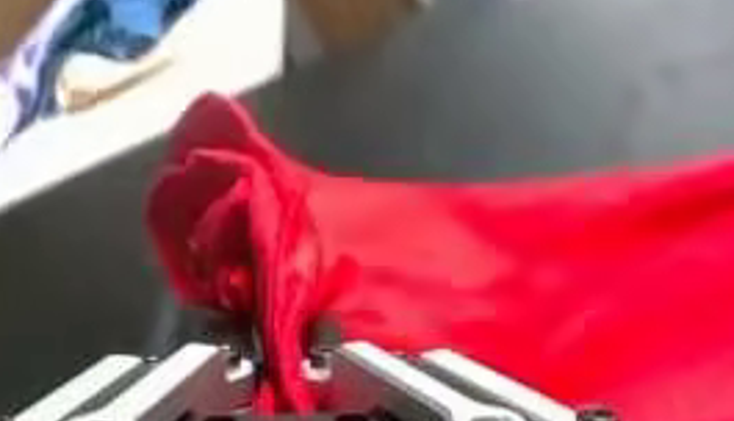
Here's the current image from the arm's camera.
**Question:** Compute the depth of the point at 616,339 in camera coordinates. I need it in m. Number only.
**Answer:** 0.281

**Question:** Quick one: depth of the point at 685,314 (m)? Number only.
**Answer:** 0.284

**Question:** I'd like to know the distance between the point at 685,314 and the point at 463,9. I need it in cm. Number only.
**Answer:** 33.8

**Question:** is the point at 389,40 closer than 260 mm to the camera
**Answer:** No.

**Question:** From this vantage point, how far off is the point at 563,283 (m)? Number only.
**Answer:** 0.298

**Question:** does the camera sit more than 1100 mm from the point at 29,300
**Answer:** No.

